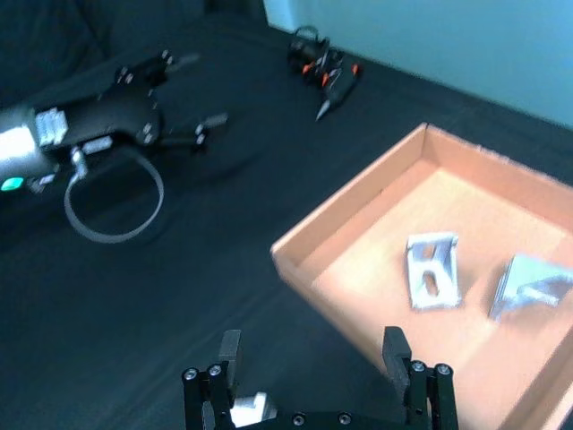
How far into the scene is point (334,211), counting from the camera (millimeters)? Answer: 311 millimeters or so.
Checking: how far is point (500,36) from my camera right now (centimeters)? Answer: Estimated at 61.9 centimeters.
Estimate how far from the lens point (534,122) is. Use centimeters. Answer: Roughly 38.3 centimeters.
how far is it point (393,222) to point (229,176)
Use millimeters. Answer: Roughly 185 millimeters.
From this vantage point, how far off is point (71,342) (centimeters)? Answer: About 29.8 centimeters.
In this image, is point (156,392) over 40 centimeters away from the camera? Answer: no
